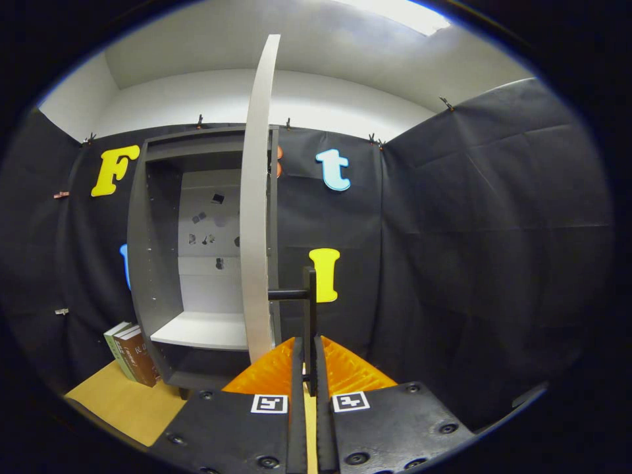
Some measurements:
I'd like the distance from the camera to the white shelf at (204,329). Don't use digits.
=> fifty centimetres
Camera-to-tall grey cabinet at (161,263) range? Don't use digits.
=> fifty centimetres
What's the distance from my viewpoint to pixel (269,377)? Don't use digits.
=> eight centimetres
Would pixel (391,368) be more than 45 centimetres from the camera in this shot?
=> yes
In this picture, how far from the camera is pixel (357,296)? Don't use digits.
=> one hundred one centimetres
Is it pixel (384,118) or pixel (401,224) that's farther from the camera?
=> pixel (384,118)
